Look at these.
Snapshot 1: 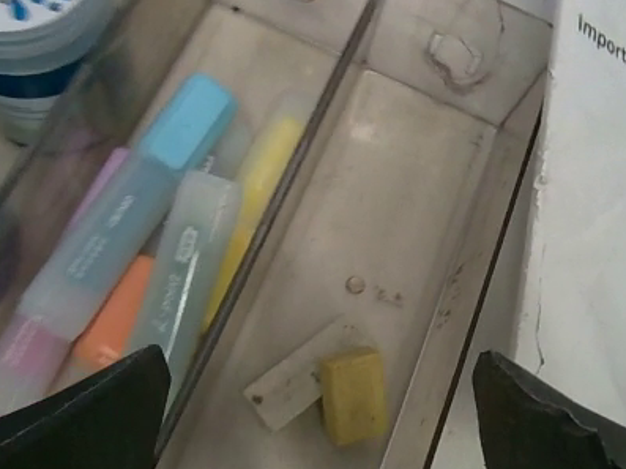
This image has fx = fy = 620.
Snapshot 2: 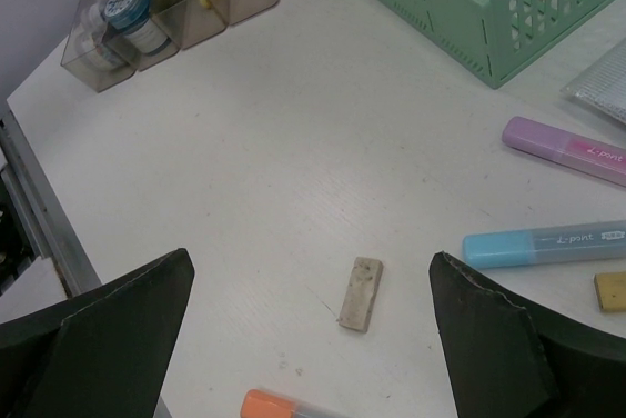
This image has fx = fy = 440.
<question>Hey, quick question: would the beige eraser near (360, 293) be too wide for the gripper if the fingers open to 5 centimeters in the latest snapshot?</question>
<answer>No</answer>
